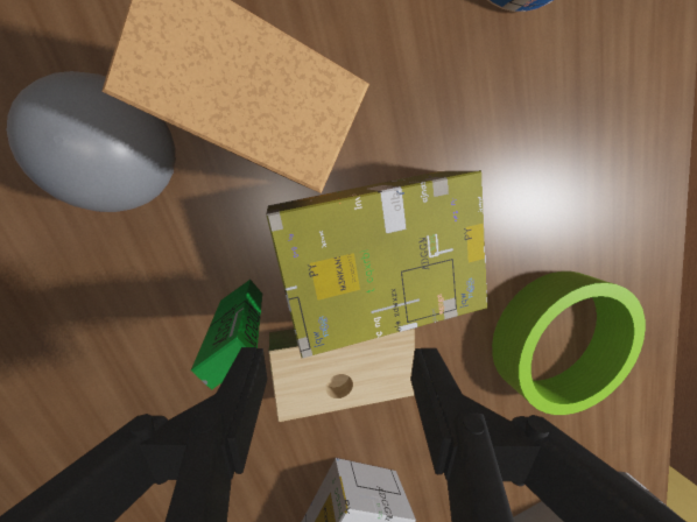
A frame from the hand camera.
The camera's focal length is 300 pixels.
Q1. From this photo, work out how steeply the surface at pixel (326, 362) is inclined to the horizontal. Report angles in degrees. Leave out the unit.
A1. 0

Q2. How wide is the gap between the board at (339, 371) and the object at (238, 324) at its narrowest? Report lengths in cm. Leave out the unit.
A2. 2

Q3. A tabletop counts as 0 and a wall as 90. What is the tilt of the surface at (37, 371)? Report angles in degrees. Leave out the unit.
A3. 0

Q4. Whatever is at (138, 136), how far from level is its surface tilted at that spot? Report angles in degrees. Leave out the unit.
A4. 50

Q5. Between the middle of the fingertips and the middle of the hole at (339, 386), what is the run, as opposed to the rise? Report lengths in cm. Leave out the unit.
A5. 5

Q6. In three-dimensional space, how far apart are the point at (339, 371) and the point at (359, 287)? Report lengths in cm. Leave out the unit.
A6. 6

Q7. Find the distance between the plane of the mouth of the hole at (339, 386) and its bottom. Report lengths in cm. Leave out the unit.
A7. 1

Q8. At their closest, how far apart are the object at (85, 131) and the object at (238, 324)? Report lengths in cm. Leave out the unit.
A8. 6

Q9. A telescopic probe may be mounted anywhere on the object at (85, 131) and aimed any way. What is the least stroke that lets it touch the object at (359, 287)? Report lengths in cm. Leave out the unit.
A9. 4

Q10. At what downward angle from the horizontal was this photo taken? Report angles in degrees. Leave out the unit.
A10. 69

